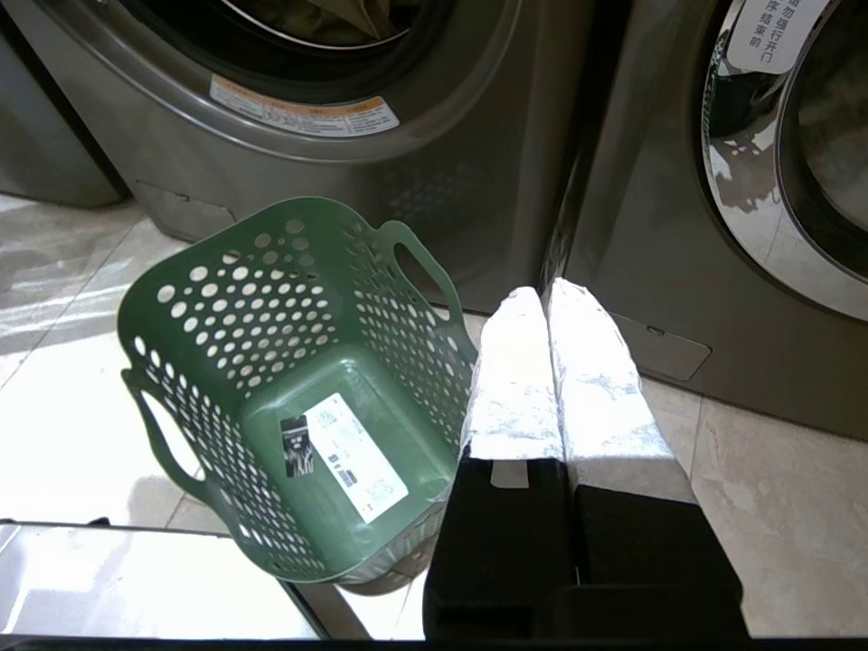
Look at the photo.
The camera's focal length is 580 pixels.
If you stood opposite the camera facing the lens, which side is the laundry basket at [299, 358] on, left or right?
right
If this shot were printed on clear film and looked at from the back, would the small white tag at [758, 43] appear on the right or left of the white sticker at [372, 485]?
left
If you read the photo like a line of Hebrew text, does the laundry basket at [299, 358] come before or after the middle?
after
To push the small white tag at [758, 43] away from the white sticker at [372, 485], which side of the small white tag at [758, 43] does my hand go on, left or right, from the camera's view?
left
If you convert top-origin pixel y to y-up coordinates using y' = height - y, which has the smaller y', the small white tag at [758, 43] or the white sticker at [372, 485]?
the white sticker
